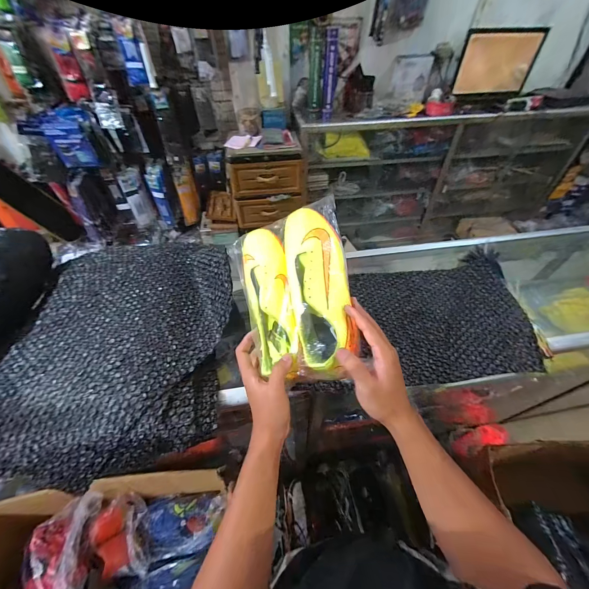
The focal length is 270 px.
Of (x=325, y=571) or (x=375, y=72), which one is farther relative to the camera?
(x=375, y=72)

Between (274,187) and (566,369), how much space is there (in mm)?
1588

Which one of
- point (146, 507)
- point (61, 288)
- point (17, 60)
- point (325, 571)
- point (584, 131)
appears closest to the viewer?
point (325, 571)

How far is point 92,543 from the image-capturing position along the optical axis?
60.8 centimetres

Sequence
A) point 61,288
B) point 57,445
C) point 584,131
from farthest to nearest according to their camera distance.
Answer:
point 584,131
point 61,288
point 57,445

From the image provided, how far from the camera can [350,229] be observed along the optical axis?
85.15 inches

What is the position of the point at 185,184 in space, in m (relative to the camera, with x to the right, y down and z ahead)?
(-0.714, -0.719, 1.774)

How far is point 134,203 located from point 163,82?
2.403 ft

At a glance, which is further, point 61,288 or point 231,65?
point 231,65

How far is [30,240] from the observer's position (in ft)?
2.169

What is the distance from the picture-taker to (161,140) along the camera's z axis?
1617 mm

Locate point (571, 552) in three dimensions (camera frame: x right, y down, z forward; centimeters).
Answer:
(69.6, 64.8, 67.9)

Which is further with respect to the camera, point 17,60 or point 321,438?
point 17,60

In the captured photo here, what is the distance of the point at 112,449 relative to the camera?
0.417 meters

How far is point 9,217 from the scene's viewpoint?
1.754 meters

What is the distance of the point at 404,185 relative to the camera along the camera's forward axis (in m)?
2.079

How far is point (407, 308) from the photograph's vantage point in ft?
2.131

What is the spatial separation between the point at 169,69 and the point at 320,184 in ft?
3.432

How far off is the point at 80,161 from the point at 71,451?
1.773m

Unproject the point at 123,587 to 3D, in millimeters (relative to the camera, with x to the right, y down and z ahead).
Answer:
(-393, 674, 622)

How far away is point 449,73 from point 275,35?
1130 millimetres

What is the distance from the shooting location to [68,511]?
620mm

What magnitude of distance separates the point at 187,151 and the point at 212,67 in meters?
0.473
